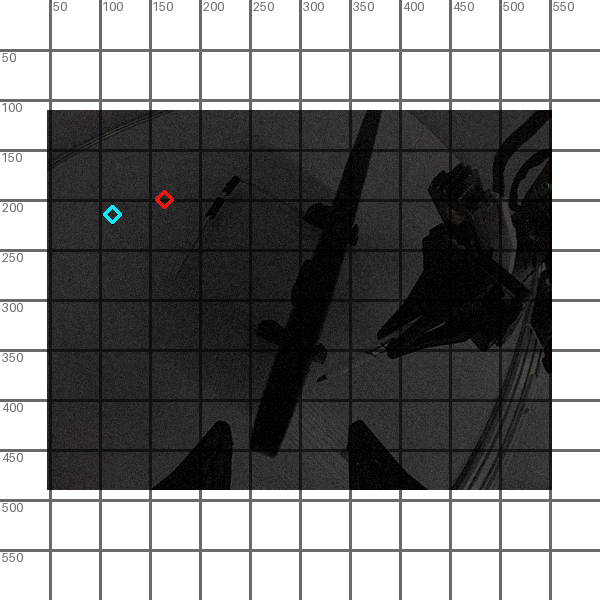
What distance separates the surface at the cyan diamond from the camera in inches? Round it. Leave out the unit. 10
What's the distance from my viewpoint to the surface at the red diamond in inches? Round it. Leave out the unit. 11
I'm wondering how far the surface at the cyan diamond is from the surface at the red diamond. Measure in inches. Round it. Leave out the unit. 3
